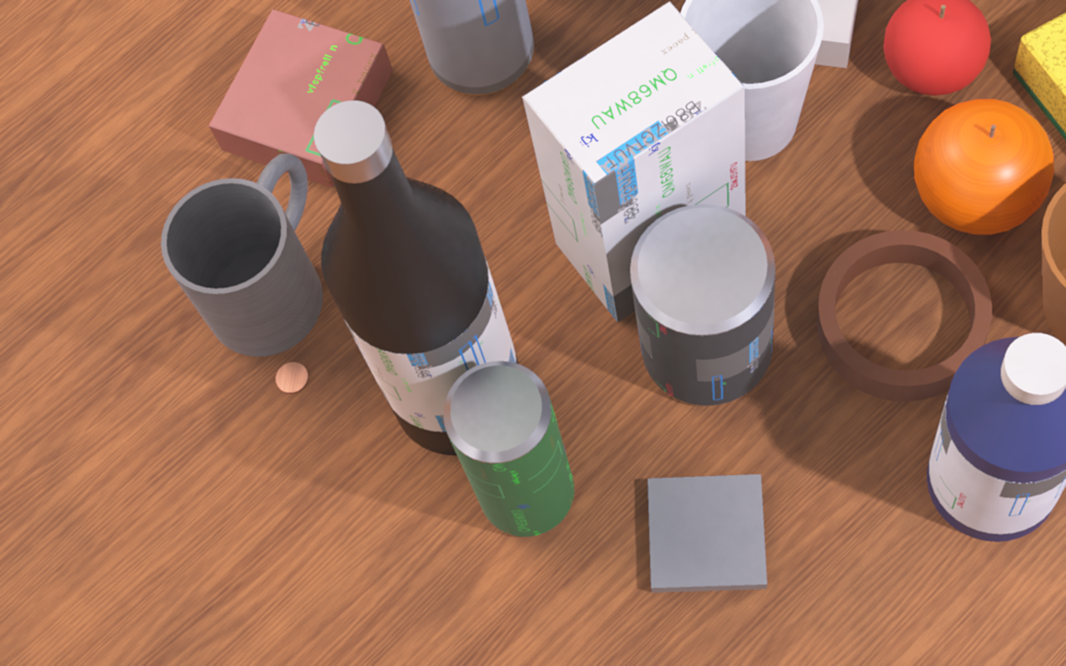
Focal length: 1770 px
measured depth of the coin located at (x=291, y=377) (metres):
1.023
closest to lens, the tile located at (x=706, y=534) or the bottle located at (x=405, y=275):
bottle
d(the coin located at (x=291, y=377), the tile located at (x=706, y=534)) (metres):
0.257
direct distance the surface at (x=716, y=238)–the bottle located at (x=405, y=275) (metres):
0.185
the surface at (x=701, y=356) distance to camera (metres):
0.919
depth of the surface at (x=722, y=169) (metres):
0.935
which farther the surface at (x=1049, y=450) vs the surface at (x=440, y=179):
surface at (x=440, y=179)
